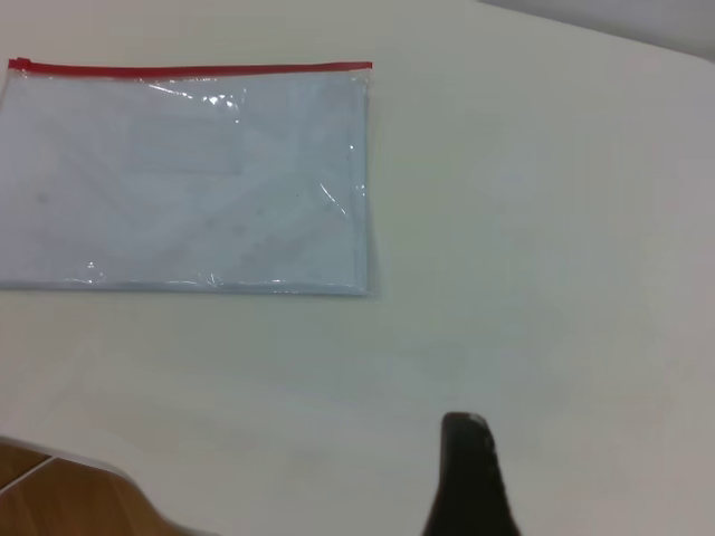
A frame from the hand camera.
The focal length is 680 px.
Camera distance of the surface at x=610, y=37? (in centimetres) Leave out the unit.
71.3
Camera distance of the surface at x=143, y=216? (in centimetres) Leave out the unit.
54.0
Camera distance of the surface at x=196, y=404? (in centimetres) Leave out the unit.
46.9
